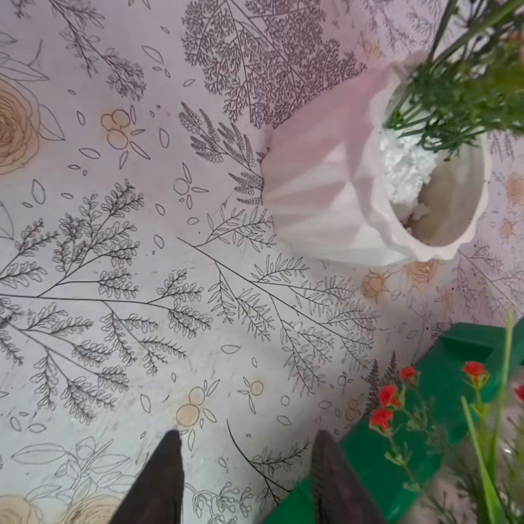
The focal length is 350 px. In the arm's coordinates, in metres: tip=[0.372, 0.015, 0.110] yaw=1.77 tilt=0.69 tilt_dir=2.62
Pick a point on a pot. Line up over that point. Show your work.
Pot: pixel (328, 205)
Where the gripper would land: (163, 356)
Error right in the picture ≈ 0.058 m
Error up in the picture ≈ 0.068 m
Picture right, in the arm's axes = (cos(yaw), sin(yaw)) = (cos(1.77), sin(1.77)) = (-0.198, 0.980)
Picture up, in the arm's axes = (-sin(yaw), cos(yaw)) = (-0.980, -0.198)
Move = error right * picture right + error up * picture up = 0.058 * (-0.198, 0.980) + 0.068 * (-0.980, -0.198) = (-0.078, 0.043) m
Goal = tip + move = (0.372, 0.015) + (-0.078, 0.043) = (0.294, 0.058) m
Distance to move = sqrt((-0.078)^2 + 0.043^2) = 0.089 m
Lined up already (within 0.02 m)? 0.089 >= 0.02, so no
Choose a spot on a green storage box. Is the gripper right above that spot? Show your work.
Green storage box: pixel (363, 451)
Where the gripper would land: (163, 356)
Error right in the picture ≈ 0.117 m
Error up in the picture ≈ -0.064 m
Picture right, in the arm's axes = (cos(yaw), sin(yaw)) = (cos(1.77), sin(1.77)) = (-0.198, 0.980)
Picture up, in the arm's axes = (-sin(yaw), cos(yaw)) = (-0.980, -0.198)
Move = error right * picture right + error up * picture up = 0.117 * (-0.198, 0.980) + (-0.064) * (-0.980, -0.198) = (0.040, 0.127) m
Goal = tip + move = (0.372, 0.015) + (0.040, 0.127) = (0.412, 0.142) m
Distance to move = sqrt(0.040^2 + 0.127^2) = 0.133 m
Lined up (within 0.02 m)? 0.133 >= 0.02, so no
